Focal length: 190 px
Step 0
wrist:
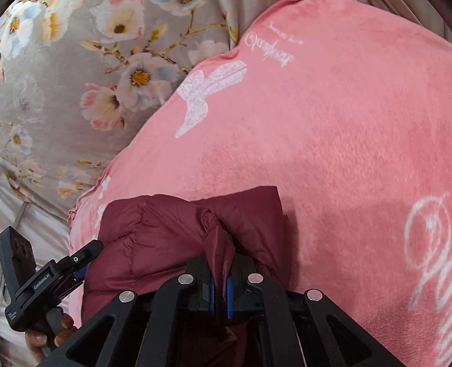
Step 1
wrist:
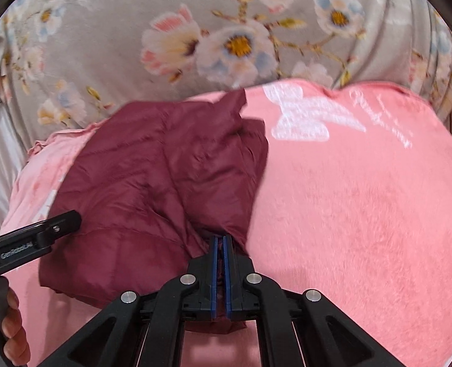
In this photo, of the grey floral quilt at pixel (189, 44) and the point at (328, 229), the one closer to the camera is the point at (328, 229).
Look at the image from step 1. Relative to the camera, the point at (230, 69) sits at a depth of 45.1 centimetres.
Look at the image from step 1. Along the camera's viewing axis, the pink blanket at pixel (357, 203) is 18.2 centimetres out.
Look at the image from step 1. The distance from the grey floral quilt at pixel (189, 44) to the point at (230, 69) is 13.2 centimetres.
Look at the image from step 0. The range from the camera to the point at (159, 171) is 40.3 centimetres.
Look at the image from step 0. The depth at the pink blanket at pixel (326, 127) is 16.9 centimetres.
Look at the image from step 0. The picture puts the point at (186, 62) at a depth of 51.0 centimetres.
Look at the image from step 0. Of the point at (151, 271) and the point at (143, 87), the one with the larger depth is the point at (143, 87).
